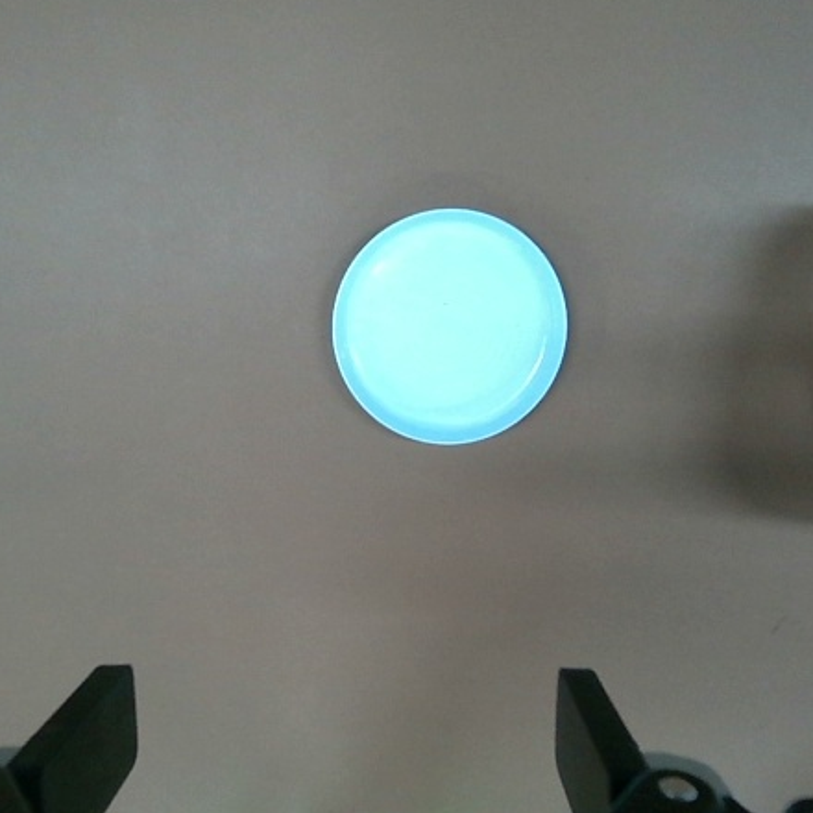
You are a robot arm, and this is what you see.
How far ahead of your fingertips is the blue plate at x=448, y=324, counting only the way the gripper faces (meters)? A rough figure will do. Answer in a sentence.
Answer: Along the gripper's pointing direction, the blue plate at x=448, y=324 lies ahead of the fingertips by 0.43 m.
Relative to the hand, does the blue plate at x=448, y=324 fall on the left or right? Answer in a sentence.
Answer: Aligning the TCP with the blue plate at x=448, y=324 requires a shift to the right.
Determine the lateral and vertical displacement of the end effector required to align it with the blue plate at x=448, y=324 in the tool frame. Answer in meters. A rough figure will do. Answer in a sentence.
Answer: Aligning the claw with the blue plate at x=448, y=324 in the gripper frame takes 0.06 m to the right and 0.12 m up.
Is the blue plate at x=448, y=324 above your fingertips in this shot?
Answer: Yes.
